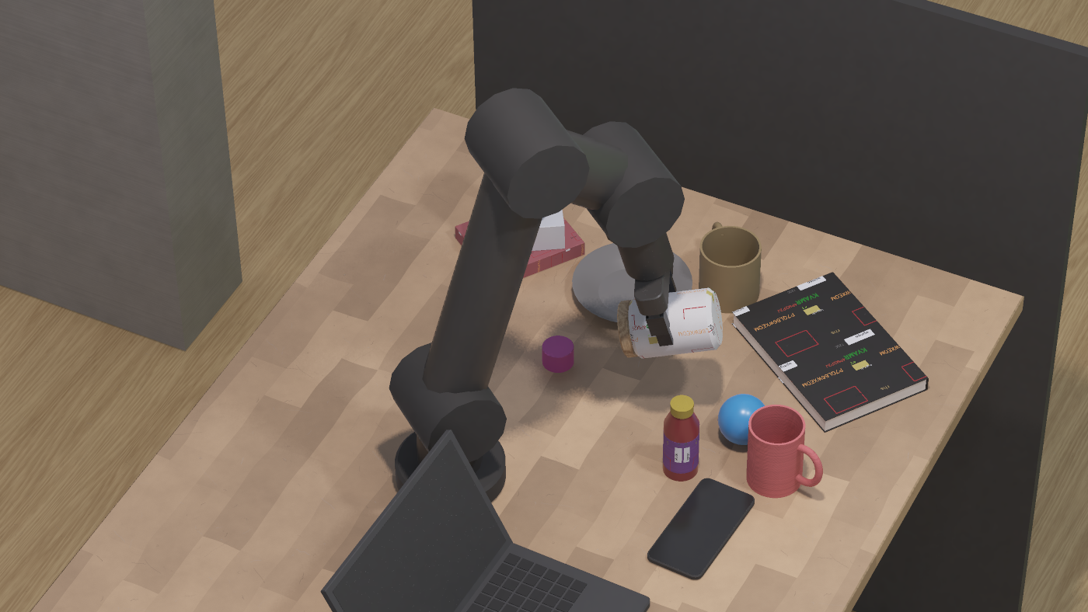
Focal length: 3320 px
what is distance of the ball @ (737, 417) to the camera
Estimated at 4.29 m.

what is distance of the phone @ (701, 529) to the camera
Estimated at 4.22 m.

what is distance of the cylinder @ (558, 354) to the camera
Estimated at 4.42 m.

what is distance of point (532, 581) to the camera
Estimated at 4.15 m.

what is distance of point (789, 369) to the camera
Estimated at 4.40 m.

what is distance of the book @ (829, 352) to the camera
Estimated at 4.43 m.

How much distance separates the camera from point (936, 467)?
It's 5.06 m away.

